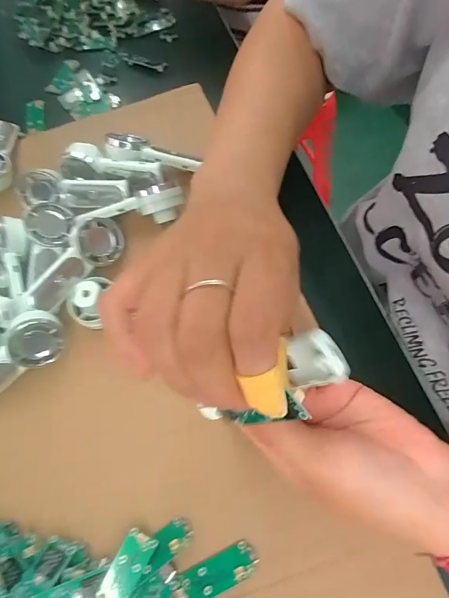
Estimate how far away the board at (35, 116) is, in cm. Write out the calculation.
Edge pixels: (34, 100), (36, 131)
True size ≈ 3.4 cm
Apparent size = √((36 - 34)² + (131 - 100)²) = 31 px
Focal length ≈ 380 px
Depth = focal length × true size / apparent size = 380 × 3.4 / 31 = 41.7 cm
